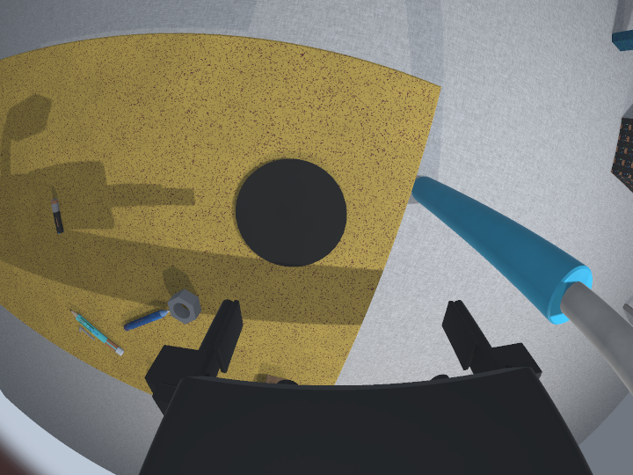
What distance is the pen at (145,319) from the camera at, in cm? 29.6 centimeters, roughly.
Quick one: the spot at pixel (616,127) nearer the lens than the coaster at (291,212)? no
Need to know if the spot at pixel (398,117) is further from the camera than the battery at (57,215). no
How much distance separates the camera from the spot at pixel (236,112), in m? Somewhere near 0.222 meters.
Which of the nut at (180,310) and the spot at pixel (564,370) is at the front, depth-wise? The nut at (180,310) is the nearer one.
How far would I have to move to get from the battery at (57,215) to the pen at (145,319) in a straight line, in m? roughly 0.179 meters
